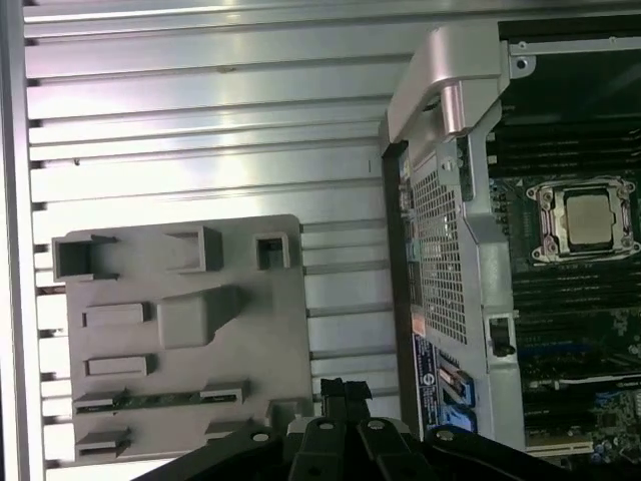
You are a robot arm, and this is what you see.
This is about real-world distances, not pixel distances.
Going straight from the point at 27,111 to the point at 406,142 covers 35.5 centimetres.
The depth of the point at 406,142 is 32.2 centimetres.
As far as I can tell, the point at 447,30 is 21.2 centimetres from the camera.
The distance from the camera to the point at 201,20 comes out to 38.1 centimetres.
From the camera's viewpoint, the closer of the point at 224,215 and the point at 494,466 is the point at 494,466.
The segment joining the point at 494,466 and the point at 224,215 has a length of 31.7 centimetres.
